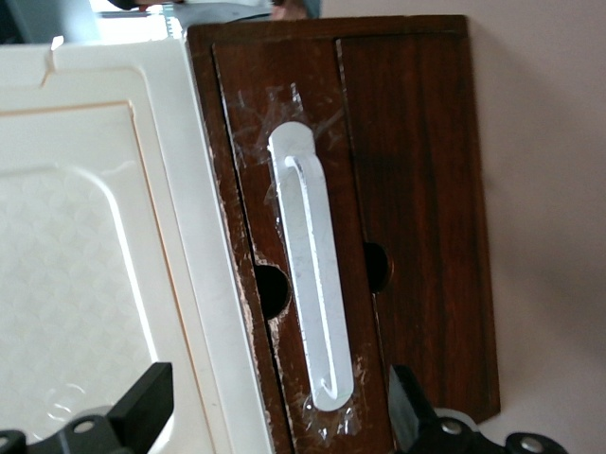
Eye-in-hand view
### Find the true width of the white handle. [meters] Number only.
0.033

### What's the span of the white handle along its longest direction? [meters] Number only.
0.209

